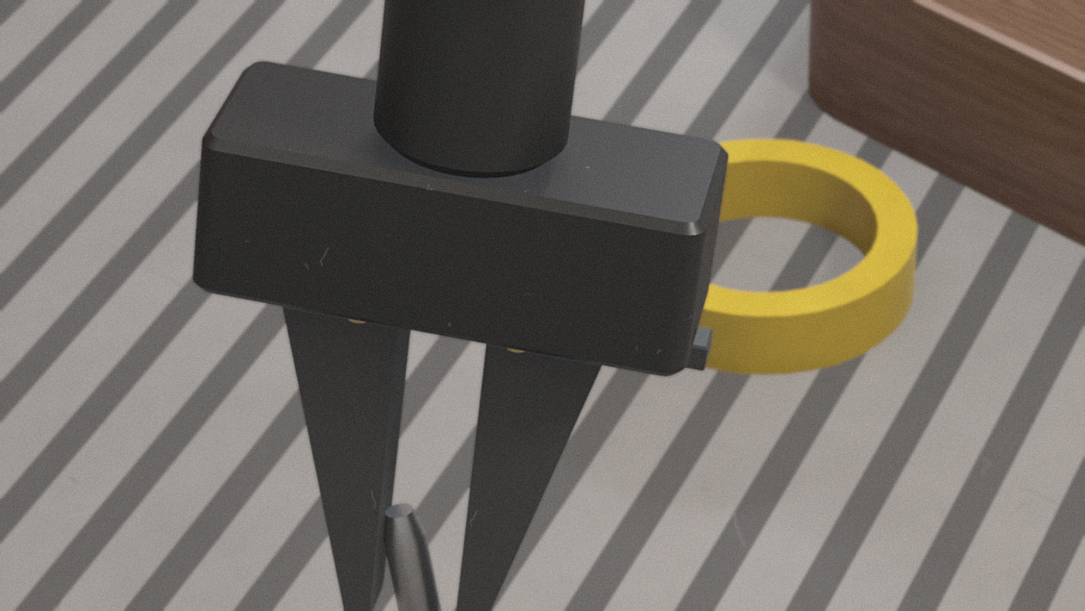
* **the spot at pixel (404, 93) vs the spot at pixel (870, 416) farther:** the spot at pixel (870, 416)
* **the spot at pixel (907, 58) depth estimate:** 4.1 feet
* **the spot at pixel (354, 72) camera range:** 4.3 feet
* **measured depth of the spot at pixel (743, 205):** 4.0 feet
* **measured depth of the spot at pixel (863, 88):** 4.1 feet
* **measured depth of the spot at pixel (759, 297):** 3.8 feet
